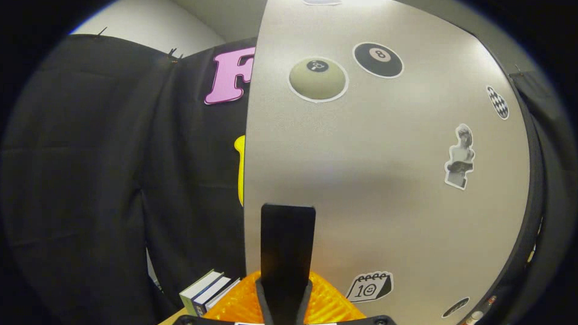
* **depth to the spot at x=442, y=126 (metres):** 0.130
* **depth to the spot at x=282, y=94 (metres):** 0.143
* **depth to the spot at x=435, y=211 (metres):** 0.127
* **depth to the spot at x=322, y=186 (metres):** 0.137
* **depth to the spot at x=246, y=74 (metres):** 0.851
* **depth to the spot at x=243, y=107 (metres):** 0.826
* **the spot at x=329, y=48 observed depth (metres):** 0.144
